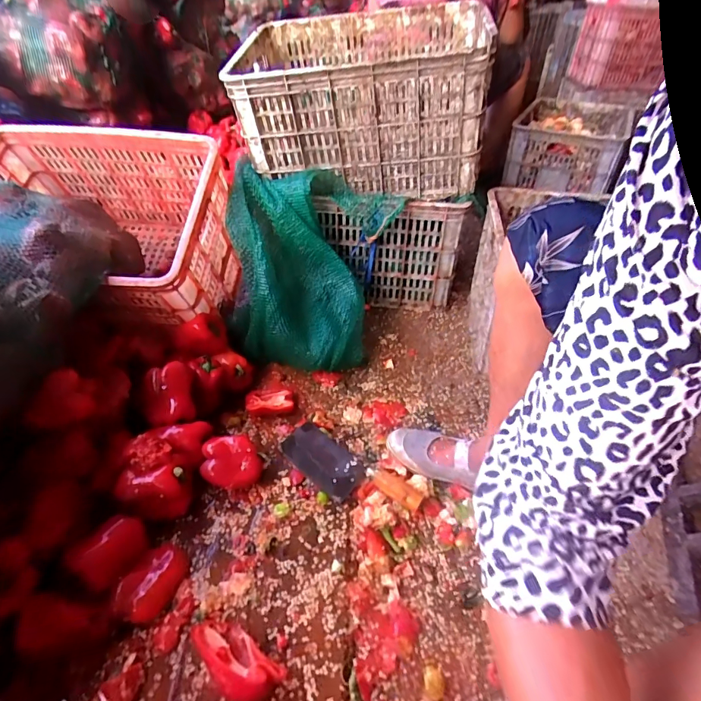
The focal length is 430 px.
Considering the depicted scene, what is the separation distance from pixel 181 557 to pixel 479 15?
116.7cm

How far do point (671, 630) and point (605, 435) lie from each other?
542mm

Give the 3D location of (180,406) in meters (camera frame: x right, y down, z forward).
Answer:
(-0.294, 0.096, 0.744)

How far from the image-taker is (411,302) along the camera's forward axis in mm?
1142

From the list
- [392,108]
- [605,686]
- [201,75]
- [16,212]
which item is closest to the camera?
[605,686]

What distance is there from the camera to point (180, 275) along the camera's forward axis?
31.00 inches

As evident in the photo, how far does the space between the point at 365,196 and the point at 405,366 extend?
0.393m

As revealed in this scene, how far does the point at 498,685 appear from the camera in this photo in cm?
52.4

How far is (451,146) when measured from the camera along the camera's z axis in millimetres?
881

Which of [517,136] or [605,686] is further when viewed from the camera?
[517,136]

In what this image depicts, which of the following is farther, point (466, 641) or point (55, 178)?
point (55, 178)

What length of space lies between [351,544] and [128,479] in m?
0.344

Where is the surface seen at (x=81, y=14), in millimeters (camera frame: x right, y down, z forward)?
(-683, -852, 1095)

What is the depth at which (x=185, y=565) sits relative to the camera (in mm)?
613

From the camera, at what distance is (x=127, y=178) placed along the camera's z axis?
102.7 cm

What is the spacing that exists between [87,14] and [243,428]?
114.9 cm

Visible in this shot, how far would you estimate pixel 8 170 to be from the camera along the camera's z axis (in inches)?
38.28

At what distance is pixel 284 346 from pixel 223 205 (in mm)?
348

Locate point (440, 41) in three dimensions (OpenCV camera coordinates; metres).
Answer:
(0.212, -0.728, 1.015)

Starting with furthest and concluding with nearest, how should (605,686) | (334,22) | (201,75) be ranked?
(201,75), (334,22), (605,686)

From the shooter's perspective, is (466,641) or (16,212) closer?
(466,641)

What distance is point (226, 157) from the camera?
5.144 feet

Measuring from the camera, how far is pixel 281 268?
96.6 cm
